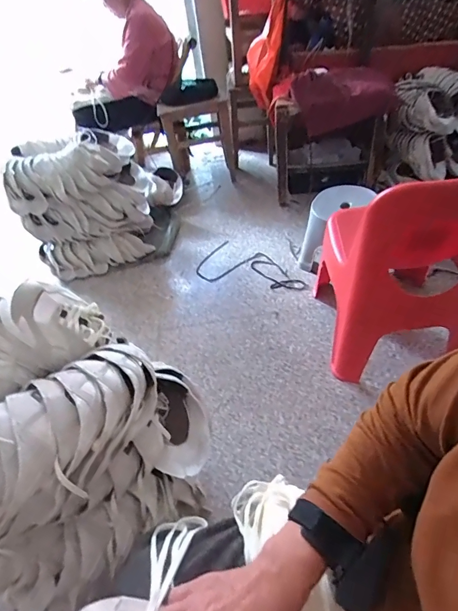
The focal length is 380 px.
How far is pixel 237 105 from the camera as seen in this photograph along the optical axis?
1.815m

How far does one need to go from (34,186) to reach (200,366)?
0.849 m

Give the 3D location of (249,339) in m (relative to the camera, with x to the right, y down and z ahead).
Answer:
(0.064, 0.108, 1.213)

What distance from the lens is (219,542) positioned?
472 millimetres

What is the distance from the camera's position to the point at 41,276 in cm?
242.8

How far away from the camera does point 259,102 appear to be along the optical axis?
5.679ft

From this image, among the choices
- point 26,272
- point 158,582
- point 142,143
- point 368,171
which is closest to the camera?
point 158,582

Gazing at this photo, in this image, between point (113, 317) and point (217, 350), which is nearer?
point (217, 350)

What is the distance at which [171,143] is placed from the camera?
180.3 cm

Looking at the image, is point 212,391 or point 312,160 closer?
point 212,391

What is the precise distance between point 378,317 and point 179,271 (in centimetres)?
81.3

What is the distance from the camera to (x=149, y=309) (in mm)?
1353

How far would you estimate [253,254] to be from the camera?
1490mm

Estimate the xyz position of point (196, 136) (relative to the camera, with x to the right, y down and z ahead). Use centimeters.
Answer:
(-17.9, -94.4, 209.5)

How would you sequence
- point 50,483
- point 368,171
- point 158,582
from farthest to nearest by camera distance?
1. point 368,171
2. point 50,483
3. point 158,582

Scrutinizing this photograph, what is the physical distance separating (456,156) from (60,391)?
166.5 centimetres

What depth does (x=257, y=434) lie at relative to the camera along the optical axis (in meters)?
1.000

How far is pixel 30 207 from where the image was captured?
1354 mm

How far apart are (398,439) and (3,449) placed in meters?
0.469

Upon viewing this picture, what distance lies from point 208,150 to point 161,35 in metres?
0.564

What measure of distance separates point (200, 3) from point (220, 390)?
5.976ft

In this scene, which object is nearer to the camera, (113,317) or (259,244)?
(113,317)

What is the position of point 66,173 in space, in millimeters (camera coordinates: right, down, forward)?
(-553, -447, 1274)
